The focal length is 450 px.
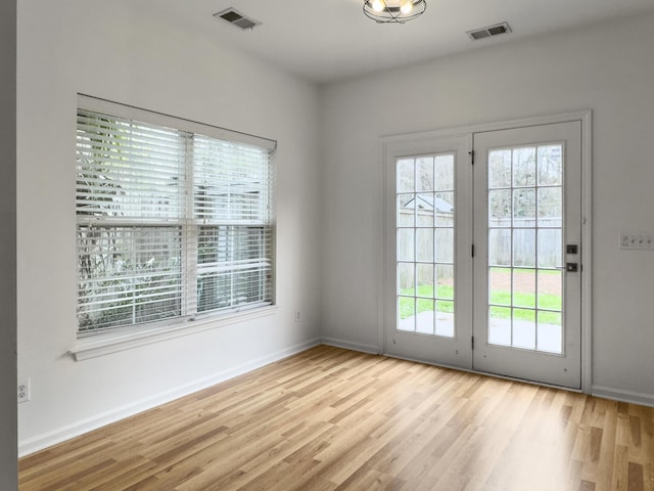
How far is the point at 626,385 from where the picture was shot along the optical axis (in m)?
3.40

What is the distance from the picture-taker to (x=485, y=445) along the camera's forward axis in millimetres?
2676

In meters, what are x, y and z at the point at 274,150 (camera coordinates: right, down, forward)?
(-0.51, -0.92, 4.37)

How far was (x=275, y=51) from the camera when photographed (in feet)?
13.2

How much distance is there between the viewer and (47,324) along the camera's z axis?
2693 millimetres

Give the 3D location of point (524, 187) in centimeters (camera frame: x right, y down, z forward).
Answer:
(165, -48, 377)

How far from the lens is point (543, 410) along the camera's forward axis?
3.18 meters

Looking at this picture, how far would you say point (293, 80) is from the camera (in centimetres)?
459

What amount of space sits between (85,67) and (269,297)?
2469mm

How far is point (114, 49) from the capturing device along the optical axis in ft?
9.96

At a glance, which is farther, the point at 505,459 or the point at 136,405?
the point at 136,405

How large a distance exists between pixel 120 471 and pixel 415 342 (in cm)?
281

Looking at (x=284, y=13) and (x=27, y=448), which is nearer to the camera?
(x=27, y=448)

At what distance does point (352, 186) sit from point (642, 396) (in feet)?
9.98

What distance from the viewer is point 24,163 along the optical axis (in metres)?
2.57

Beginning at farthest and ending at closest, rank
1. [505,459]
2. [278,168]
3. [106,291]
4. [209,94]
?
[278,168]
[209,94]
[106,291]
[505,459]

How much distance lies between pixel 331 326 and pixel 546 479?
9.48ft

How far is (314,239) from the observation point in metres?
4.89

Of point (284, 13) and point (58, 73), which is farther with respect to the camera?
point (284, 13)

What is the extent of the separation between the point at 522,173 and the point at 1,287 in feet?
12.6

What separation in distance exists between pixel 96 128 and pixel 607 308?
12.8 ft

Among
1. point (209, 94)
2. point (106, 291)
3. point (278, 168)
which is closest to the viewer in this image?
point (106, 291)

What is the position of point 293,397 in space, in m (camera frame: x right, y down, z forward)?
(-0.25, 1.16, 3.45)
